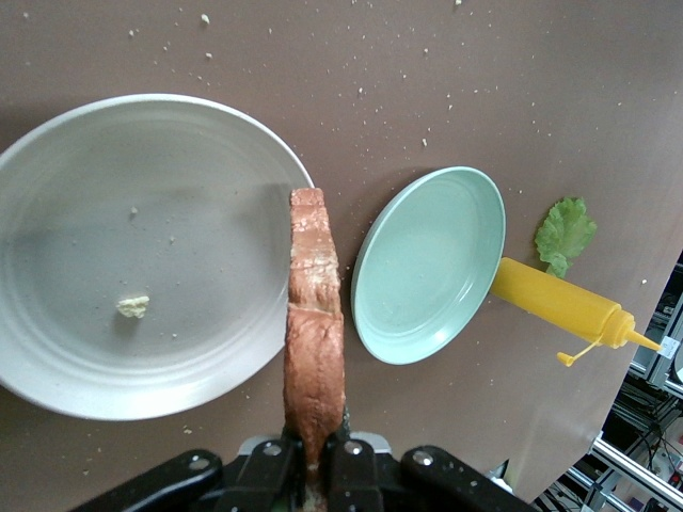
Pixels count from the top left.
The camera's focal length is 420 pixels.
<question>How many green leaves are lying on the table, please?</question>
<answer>Just one</answer>
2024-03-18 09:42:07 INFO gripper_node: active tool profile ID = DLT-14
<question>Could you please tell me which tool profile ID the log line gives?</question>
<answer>DLT-14</answer>
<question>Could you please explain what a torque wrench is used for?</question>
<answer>A torque wrench is used to tighten bolts or nuts to a specific torque.</answer>
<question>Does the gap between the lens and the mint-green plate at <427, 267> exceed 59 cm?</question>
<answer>No.</answer>
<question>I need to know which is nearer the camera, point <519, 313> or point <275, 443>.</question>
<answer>Point <275, 443>.</answer>
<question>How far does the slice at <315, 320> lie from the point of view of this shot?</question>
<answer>Around 14 cm.</answer>
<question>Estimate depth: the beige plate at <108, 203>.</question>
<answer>Around 22 cm.</answer>
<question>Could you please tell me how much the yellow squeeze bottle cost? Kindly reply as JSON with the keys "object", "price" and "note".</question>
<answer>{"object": "yellow squeeze bottle", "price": null, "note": "The price can't be told from the photo."}</answer>
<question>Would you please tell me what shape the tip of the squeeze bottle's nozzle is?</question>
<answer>Tapered, like a cone</answer>
